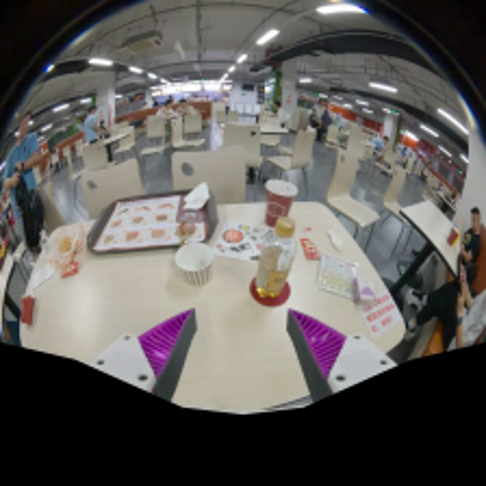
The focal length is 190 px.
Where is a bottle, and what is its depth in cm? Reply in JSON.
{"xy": [278, 250], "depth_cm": 29.5}
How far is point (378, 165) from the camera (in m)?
3.17
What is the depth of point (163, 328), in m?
0.11
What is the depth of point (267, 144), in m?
2.55
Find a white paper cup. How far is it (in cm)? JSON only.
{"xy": [194, 261], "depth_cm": 40.3}
